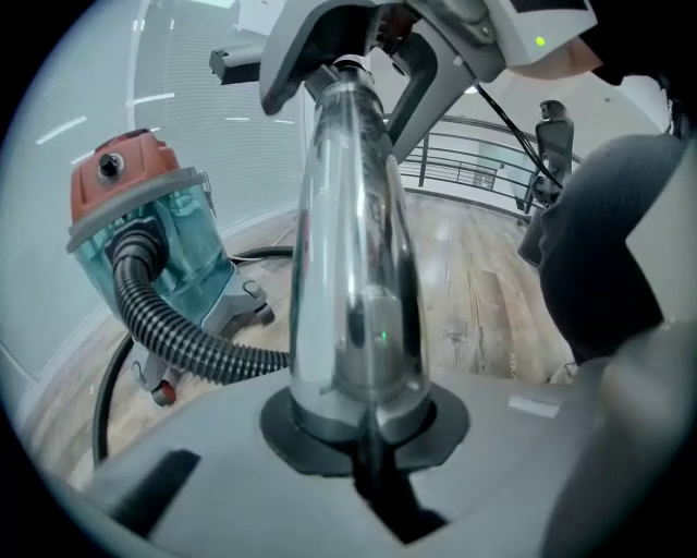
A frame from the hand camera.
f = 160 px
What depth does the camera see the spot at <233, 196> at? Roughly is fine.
77 centimeters, roughly.
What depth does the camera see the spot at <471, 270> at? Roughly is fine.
52 centimeters, roughly.
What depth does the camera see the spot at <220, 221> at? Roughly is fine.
76 centimeters, roughly.
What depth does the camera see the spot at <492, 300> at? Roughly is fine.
40 centimeters, roughly.
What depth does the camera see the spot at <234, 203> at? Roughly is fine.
80 centimeters, roughly.
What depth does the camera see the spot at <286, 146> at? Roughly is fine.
93 centimeters, roughly.
